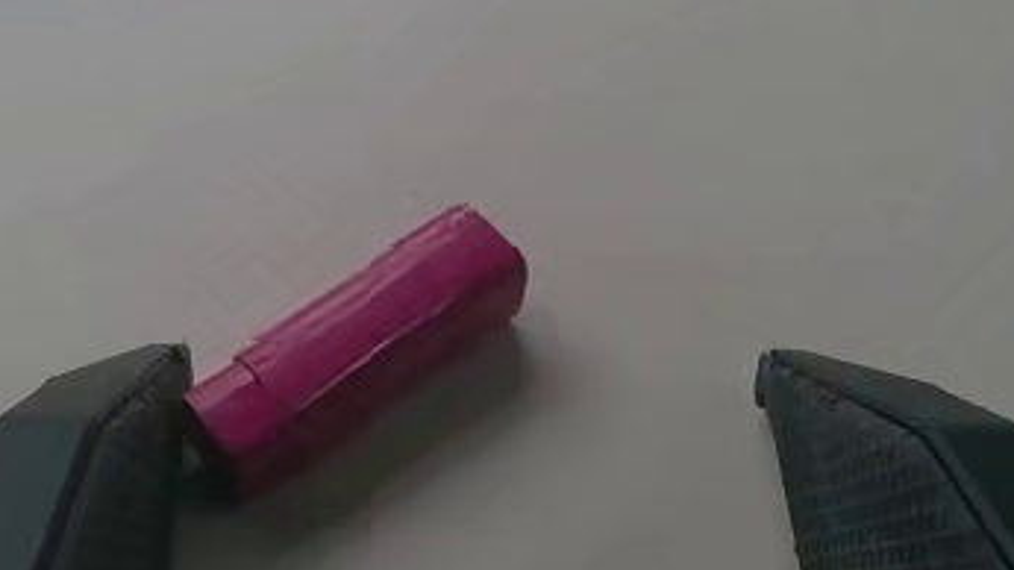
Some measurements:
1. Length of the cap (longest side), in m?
0.032 m
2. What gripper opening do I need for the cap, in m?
0.011 m
